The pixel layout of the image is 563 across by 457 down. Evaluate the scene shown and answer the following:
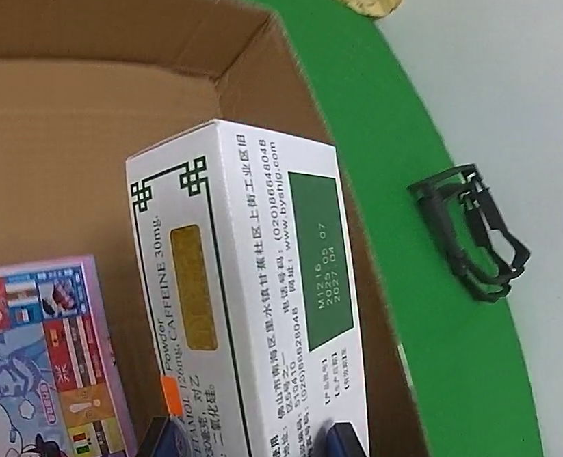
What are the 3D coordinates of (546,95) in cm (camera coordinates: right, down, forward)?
(33.4, -18.9, 45.2)

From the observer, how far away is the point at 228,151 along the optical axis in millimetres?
100

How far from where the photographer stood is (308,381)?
0.363ft

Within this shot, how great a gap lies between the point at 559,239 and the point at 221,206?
49.2 centimetres

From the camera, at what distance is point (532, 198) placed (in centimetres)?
47.2

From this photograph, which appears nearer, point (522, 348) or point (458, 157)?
point (522, 348)

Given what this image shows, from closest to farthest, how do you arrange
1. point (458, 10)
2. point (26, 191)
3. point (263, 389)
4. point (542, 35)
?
point (263, 389) < point (26, 191) < point (542, 35) < point (458, 10)

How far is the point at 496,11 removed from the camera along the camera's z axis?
0.498 meters

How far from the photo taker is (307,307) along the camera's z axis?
0.376 ft

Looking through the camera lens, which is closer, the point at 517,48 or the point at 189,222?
the point at 189,222

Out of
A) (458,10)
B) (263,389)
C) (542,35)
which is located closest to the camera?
(263,389)

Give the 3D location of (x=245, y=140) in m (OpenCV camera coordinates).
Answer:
(-0.008, -0.022, 0.104)

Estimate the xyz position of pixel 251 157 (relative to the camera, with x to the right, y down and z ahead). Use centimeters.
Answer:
(-0.7, -1.8, 10.5)

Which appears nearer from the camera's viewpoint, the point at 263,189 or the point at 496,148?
the point at 263,189

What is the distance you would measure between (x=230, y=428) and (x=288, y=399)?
0.056 feet

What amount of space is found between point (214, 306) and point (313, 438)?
0.160 feet

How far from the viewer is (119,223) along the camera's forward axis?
0.727ft

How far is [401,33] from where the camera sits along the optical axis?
626 millimetres

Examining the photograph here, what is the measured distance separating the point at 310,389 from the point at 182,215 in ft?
0.190

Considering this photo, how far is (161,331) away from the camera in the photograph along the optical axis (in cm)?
10.9

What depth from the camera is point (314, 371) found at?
0.374 ft

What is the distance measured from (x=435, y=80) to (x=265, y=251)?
58.0 cm

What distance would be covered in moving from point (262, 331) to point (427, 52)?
0.618m
